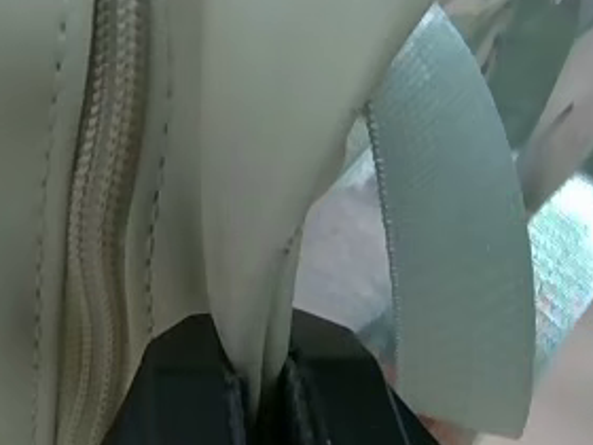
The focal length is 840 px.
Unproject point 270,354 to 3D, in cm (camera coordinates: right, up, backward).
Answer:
(-0.3, -1.3, -8.4)

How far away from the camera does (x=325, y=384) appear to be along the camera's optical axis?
74mm

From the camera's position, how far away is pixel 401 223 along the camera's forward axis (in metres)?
0.112

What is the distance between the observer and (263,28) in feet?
0.280

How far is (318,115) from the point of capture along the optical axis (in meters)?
0.081

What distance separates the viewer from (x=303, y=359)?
0.261 feet

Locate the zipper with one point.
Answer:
(106, 153)

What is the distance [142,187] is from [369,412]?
42 mm

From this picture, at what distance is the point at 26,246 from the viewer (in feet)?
0.340

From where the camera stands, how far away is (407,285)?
0.382ft

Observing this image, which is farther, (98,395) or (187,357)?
(98,395)

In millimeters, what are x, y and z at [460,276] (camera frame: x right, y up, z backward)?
(22, -7, -116)

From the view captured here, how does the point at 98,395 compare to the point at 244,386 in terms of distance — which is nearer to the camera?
the point at 244,386

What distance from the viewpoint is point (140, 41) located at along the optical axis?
0.094 meters

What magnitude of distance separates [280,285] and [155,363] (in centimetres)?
1.4

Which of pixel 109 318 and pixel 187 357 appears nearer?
pixel 187 357

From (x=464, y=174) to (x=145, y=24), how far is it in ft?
0.144
